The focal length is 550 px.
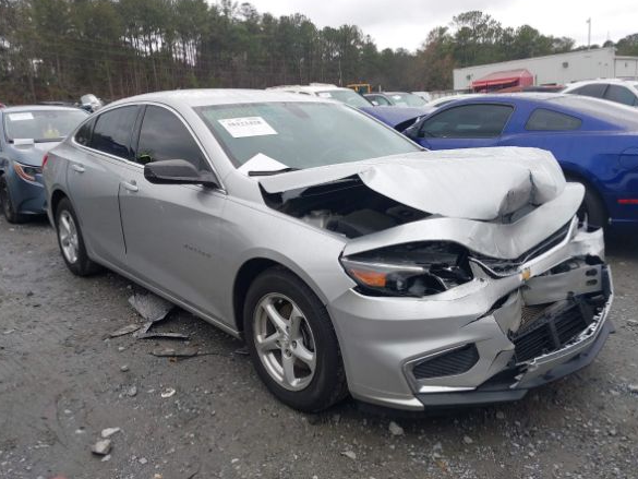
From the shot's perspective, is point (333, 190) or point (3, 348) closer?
point (333, 190)

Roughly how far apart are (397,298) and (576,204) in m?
1.36

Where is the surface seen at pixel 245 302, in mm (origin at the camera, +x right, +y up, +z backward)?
(-387, -335, -2906)

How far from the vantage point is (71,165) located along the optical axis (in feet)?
15.3

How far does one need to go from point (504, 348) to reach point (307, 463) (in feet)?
3.28

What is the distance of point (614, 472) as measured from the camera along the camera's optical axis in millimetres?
2299

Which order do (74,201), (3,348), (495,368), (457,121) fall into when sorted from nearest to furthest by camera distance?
(495,368) → (3,348) → (74,201) → (457,121)

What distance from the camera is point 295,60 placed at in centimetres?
7404

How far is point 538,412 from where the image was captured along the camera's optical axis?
8.88 feet

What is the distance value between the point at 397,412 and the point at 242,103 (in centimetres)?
230

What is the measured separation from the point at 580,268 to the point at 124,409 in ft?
8.08

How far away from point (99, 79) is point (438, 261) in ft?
190

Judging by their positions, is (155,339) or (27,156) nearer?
(155,339)

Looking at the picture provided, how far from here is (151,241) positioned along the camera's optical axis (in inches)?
143

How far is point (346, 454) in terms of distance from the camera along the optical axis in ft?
8.17

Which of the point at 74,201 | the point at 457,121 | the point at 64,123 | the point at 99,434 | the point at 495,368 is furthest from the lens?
the point at 64,123

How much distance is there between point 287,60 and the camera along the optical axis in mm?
73041

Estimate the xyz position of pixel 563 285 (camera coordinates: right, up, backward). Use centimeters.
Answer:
(116, -22, -261)

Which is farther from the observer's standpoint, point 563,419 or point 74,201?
point 74,201

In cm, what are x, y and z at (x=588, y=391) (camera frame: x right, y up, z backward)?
(142, -80, -289)

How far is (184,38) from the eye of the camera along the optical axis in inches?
2443

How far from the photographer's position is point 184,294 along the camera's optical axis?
3416mm

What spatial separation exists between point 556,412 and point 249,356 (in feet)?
5.75
